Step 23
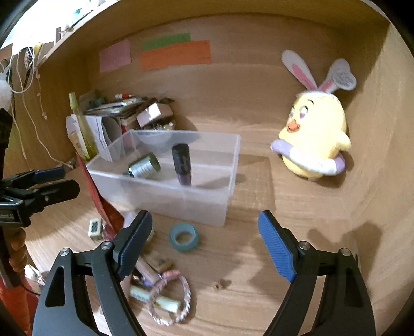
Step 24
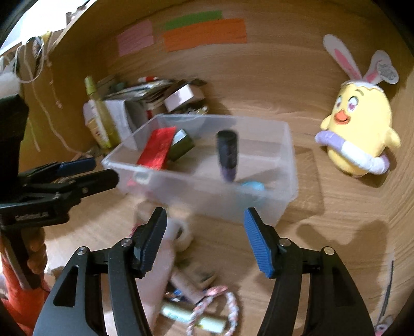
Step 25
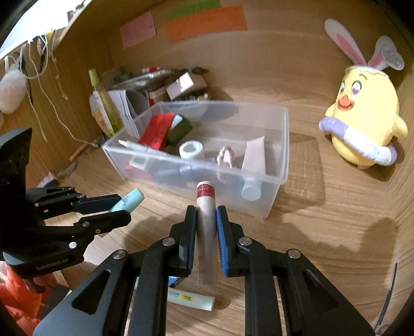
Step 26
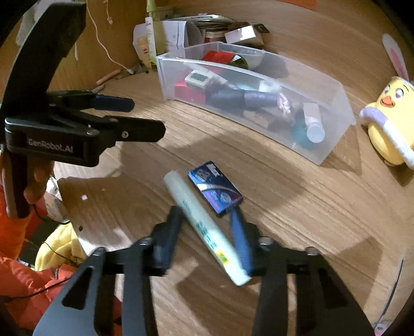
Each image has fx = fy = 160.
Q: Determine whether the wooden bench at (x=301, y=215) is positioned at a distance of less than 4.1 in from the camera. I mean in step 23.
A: No.
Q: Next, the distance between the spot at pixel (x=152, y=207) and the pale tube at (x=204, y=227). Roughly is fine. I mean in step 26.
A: 2 in.
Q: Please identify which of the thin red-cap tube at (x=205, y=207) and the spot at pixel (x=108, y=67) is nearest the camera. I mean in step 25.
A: The thin red-cap tube at (x=205, y=207).
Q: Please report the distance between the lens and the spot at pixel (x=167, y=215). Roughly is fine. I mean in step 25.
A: 8 in.
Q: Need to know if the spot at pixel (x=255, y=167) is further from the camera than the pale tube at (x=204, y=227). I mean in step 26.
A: Yes.
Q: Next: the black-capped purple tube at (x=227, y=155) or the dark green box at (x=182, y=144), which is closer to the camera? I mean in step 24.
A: The black-capped purple tube.
